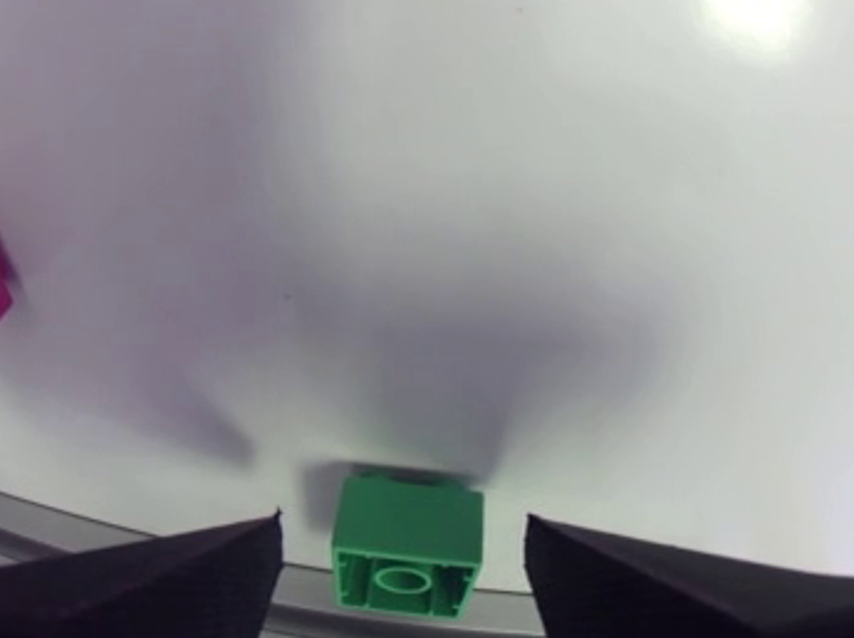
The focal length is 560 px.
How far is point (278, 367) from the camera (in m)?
0.11
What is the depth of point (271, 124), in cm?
7.6
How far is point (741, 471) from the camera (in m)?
0.12
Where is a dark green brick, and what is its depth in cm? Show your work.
Position in the image: (402, 542)
Endpoints: (330, 533), (482, 551)
Size in the image = √((482 − 330)² + (551 − 533)²) = 153 px
True size ≈ 3.3 cm
Distance = focal length × true size ÷ size in the image = 560 × 3.3 ÷ 153 = 12.1 cm
